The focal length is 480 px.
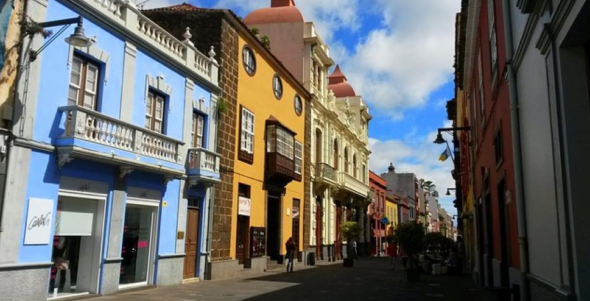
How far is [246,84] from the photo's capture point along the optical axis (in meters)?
20.8

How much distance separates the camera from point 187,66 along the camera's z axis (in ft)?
53.2

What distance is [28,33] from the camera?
1033cm

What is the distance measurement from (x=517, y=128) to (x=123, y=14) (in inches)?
418

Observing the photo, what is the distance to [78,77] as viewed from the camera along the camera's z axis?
11969 millimetres

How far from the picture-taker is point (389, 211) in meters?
61.1

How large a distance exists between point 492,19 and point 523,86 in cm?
423

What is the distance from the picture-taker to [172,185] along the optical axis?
605 inches

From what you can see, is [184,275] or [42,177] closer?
[42,177]

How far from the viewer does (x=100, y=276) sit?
12.3 m

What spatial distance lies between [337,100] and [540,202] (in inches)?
1328

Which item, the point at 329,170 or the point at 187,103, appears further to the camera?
the point at 329,170

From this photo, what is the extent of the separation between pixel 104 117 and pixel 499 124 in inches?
359

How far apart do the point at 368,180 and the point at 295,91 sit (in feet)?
74.9

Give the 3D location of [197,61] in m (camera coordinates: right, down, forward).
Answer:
(-3.48, -3.18, 17.28)

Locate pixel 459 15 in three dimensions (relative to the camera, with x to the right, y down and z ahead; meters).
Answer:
(6.47, -5.31, 19.05)

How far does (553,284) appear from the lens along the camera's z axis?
5.88 metres

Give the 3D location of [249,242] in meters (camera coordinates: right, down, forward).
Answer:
(-1.91, 3.91, 20.52)

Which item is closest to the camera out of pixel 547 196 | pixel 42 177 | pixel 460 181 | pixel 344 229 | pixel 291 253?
pixel 547 196

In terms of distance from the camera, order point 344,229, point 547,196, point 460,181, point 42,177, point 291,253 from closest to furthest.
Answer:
point 547,196 < point 42,177 < point 291,253 < point 344,229 < point 460,181

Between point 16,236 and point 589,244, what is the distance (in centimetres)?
1007

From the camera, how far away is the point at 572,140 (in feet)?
16.1

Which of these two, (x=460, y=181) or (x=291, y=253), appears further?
(x=460, y=181)
